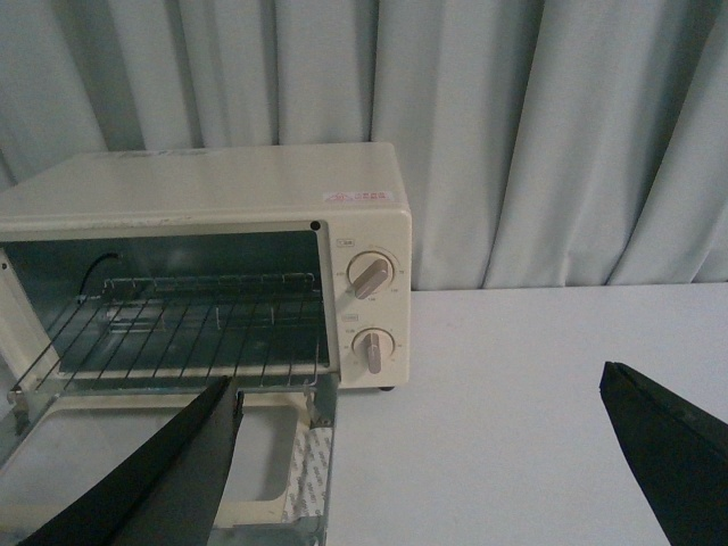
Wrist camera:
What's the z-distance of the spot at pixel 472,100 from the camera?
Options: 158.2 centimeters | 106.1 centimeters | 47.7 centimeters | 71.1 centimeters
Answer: 47.7 centimeters
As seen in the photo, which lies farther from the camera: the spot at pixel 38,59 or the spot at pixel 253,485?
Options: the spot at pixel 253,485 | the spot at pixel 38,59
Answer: the spot at pixel 38,59
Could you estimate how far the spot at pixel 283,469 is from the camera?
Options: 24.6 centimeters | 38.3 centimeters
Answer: 38.3 centimeters
